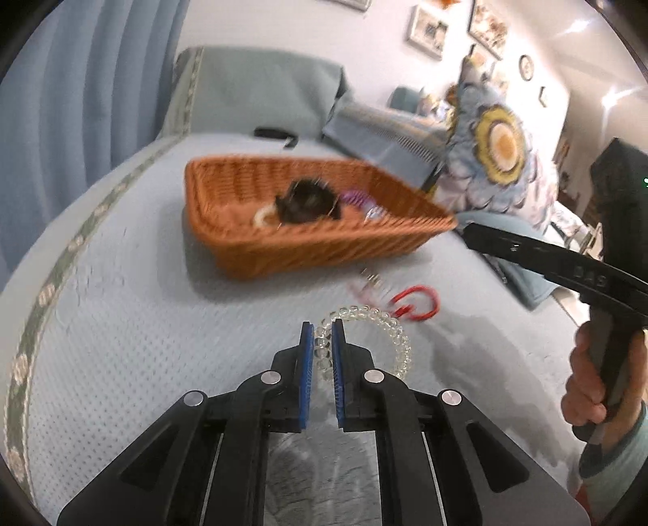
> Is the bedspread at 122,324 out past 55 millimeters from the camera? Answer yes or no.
Yes
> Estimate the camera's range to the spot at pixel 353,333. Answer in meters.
Approximately 0.180 meters
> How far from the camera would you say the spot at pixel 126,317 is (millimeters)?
Approximately 140 millimeters
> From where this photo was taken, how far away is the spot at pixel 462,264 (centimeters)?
Approximately 33.4 centimeters
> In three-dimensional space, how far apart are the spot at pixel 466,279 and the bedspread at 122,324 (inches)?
Approximately 14.8 inches
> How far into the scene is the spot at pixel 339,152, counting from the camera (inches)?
Approximately 35.1 inches
